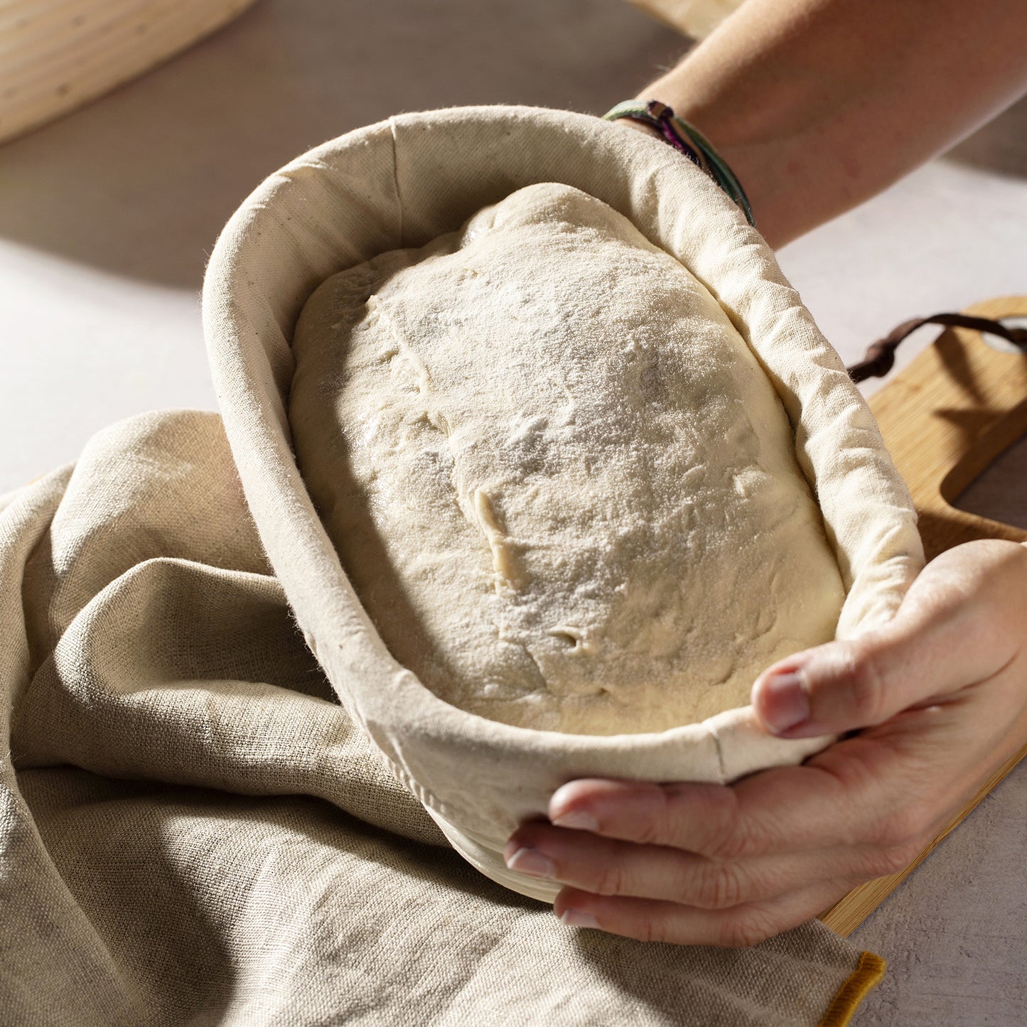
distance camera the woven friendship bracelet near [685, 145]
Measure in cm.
About 58.6 centimeters from the camera.
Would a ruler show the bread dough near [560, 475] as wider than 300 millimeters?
no
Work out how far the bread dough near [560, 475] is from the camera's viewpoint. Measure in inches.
That's 16.6 inches.
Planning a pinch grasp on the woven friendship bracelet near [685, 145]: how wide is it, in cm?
Something like 0.9 centimeters.
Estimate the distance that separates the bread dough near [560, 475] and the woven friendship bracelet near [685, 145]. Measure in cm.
Close to 20.9 centimeters.
